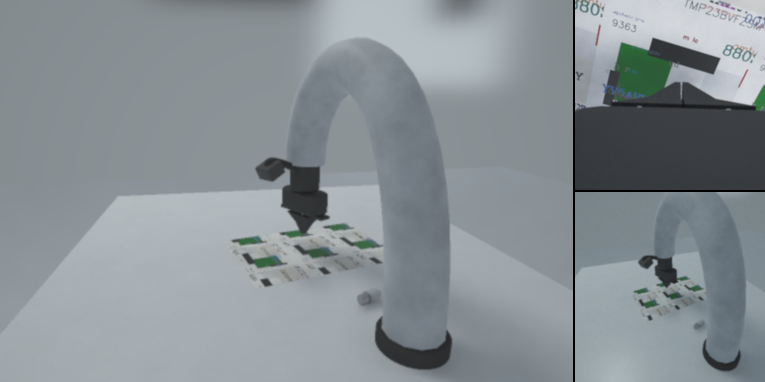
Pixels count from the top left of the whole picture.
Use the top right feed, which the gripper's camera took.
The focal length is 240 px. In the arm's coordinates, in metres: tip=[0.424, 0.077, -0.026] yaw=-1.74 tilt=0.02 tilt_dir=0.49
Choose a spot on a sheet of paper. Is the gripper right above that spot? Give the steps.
Sheet of paper: at (680, 18)
Where the gripper would land: (681, 62)
Offset right in the image ≈ -0.001 m
Offset up in the image ≈ 0.032 m
Image right, in the arm's axes = (cos(yaw), sin(yaw)) = (cos(-1.74), sin(-1.74)) = (-0.168, -0.986)
Image up, in the arm's axes = (-sin(yaw), cos(yaw)) = (0.986, -0.168)
Move = offset right × image right + offset up × image up = -0.001 × (-0.168, -0.986) + 0.032 × (0.986, -0.168) = (0.032, -0.004) m
New position = tip + move = (0.424, 0.077) + (0.032, -0.004) = (0.456, 0.073) m
Length of the move = √(0.032² + (-0.004)²) = 0.032 m
Lined up (within 0.02 m)? 0.032 ≥ 0.02, so no
